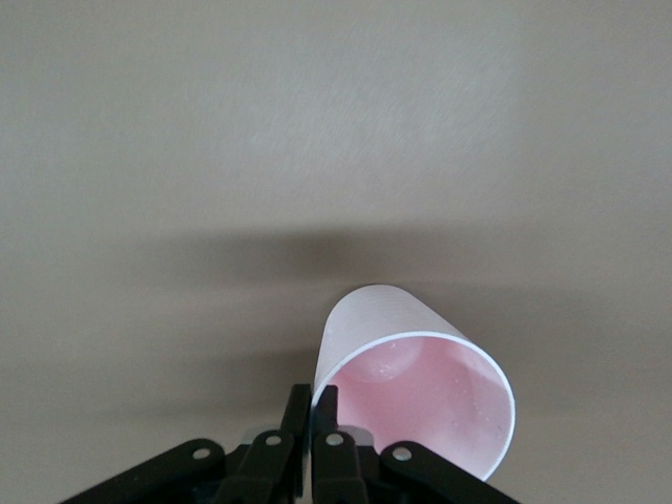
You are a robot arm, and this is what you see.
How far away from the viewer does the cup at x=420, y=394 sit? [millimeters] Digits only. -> 199
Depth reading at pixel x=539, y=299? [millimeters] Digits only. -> 231
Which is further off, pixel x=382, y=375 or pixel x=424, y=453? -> pixel x=382, y=375
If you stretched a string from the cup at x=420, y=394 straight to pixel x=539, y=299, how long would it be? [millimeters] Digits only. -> 91
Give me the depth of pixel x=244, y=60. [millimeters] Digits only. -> 205
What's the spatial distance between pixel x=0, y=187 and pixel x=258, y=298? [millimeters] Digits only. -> 150
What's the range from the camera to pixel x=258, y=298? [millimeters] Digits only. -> 229
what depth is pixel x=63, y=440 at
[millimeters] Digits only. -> 245
